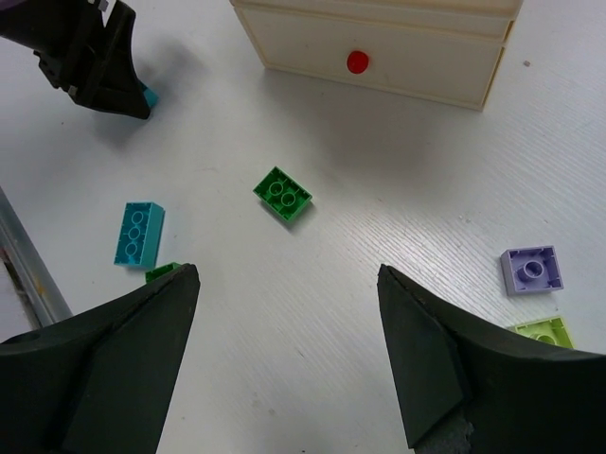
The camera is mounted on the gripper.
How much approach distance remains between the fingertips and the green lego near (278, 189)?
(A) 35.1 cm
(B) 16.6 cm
(B) 16.6 cm
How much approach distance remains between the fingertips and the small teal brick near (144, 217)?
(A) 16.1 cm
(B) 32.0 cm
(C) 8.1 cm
(A) 16.1 cm
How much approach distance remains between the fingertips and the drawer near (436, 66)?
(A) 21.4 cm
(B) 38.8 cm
(A) 21.4 cm
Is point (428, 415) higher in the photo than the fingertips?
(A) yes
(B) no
(B) no
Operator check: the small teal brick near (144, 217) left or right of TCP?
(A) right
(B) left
(B) left
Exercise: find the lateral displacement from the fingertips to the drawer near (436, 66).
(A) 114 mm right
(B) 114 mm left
(A) 114 mm right
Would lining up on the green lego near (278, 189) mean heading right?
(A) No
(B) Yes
(A) No
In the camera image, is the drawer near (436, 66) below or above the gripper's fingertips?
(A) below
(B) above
(B) above
